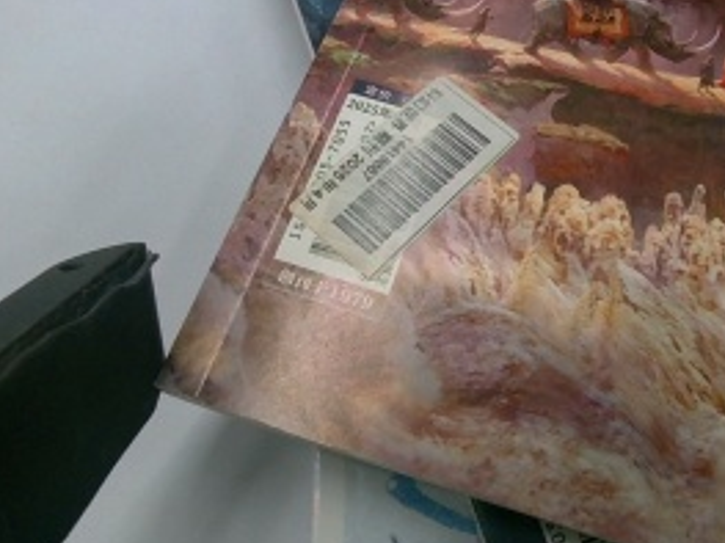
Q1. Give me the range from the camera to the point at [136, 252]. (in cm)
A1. 8.6 centimetres or so.

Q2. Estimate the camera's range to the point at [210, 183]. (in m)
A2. That's 0.143 metres.

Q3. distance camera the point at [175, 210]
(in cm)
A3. About 14.1 centimetres.

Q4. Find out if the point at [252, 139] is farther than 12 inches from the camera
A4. No.

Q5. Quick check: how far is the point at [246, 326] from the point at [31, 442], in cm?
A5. Looks like 3.2 centimetres.

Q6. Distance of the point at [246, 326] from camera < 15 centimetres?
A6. Yes.

